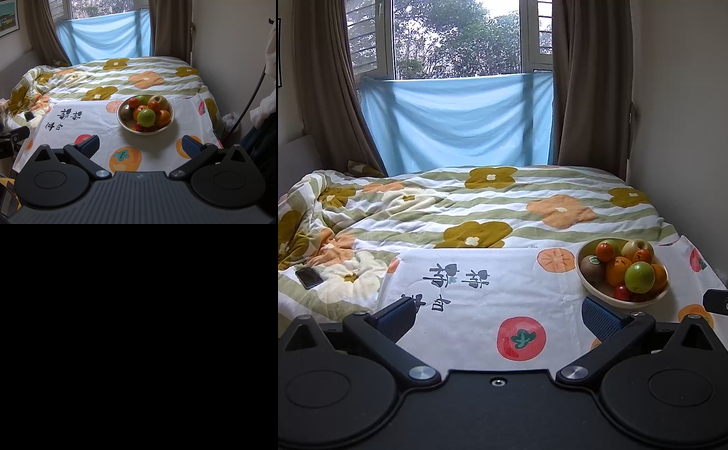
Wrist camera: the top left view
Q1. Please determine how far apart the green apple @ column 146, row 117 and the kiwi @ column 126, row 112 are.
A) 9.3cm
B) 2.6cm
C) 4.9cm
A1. A

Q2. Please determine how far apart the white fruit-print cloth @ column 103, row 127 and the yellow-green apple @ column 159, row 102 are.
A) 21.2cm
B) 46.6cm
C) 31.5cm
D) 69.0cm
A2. A

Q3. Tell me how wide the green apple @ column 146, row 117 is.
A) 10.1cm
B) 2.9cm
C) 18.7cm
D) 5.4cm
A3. D

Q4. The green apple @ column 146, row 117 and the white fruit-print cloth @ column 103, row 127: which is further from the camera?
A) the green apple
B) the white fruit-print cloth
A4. B

